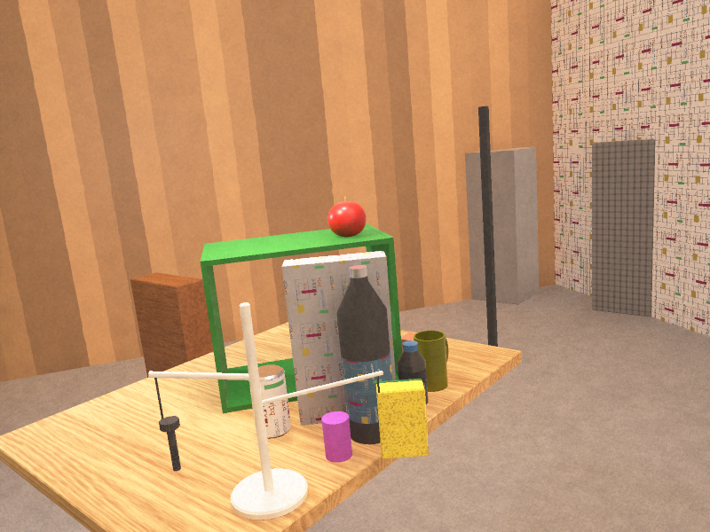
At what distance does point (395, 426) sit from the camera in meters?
0.871

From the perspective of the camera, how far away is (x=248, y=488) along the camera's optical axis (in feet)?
2.940

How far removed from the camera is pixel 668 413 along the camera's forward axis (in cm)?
250.5

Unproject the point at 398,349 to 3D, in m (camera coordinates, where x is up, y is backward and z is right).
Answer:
(-0.180, -1.248, 0.093)

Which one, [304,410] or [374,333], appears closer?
[374,333]

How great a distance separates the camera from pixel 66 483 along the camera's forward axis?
3.228 feet

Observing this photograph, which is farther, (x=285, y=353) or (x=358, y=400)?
(x=285, y=353)

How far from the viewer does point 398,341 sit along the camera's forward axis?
49.02 inches

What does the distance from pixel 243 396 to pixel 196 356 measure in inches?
50.94

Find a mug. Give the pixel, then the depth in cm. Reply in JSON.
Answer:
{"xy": [434, 357], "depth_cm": 119.1}

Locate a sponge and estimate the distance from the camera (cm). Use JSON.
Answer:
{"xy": [402, 418], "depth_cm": 86.8}

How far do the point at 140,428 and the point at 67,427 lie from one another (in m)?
0.165

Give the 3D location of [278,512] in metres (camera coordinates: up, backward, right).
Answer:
(-0.357, -0.838, -0.111)

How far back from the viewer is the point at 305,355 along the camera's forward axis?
3.557ft

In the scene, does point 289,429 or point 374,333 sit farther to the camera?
point 289,429

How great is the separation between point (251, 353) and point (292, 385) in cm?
46.1

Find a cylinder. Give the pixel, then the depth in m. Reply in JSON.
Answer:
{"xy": [336, 436], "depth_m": 0.963}

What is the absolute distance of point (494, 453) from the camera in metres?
2.319

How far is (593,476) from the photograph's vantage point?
83.16 inches

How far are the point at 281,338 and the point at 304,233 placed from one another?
0.398m

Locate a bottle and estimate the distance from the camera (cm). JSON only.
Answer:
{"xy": [363, 353], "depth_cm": 98.5}
